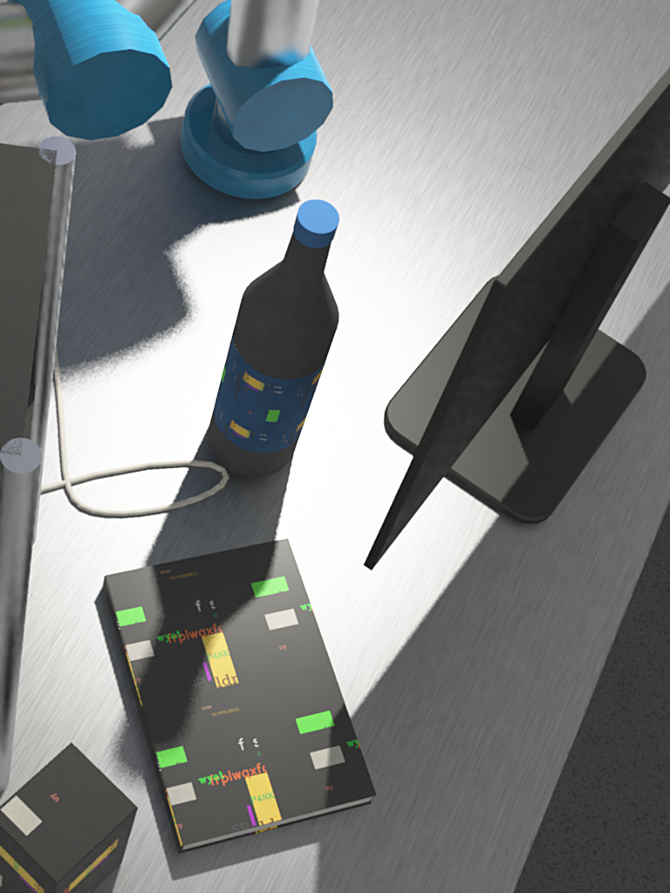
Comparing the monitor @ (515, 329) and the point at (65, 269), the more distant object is the point at (65, 269).
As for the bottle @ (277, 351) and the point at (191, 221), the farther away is the point at (191, 221).
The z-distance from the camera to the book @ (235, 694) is 1.31m.
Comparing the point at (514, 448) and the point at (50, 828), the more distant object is the point at (514, 448).
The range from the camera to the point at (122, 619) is 1.32m.
